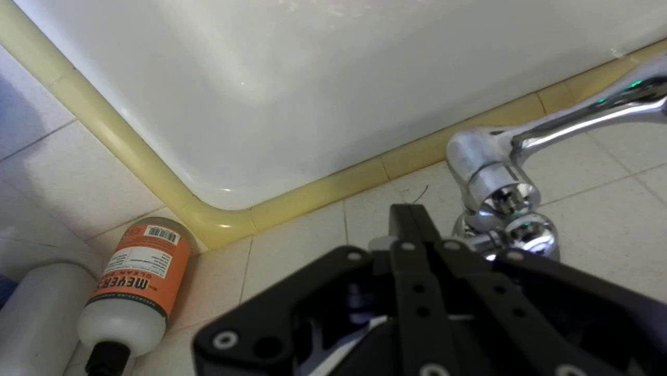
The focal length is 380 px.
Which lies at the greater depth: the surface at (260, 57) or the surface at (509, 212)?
the surface at (260, 57)
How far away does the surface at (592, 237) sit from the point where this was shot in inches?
about 9.9 in
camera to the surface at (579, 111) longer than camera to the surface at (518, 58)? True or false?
false
